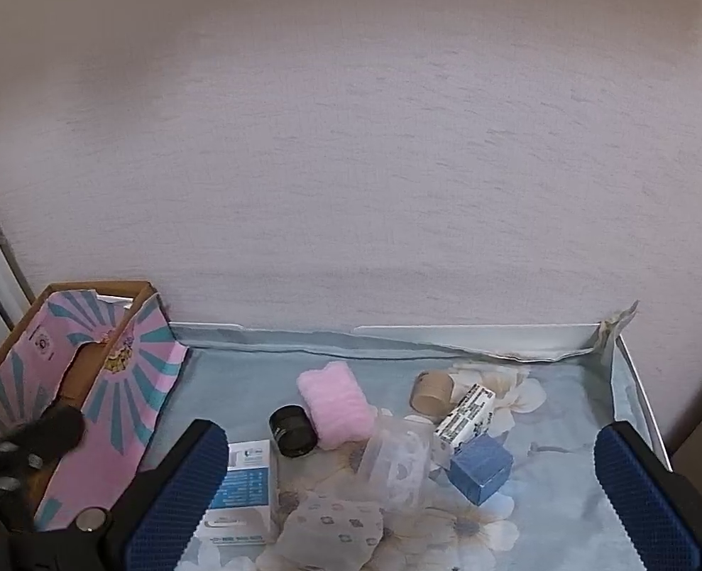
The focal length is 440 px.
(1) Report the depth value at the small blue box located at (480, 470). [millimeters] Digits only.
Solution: 277
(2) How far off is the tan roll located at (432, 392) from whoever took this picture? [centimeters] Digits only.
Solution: 34.5
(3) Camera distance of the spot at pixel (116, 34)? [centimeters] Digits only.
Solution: 30.0
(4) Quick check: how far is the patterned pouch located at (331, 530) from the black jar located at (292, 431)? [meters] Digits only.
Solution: 0.090
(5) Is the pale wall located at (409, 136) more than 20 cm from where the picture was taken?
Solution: Yes.
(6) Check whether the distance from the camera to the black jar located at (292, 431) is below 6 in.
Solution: No.
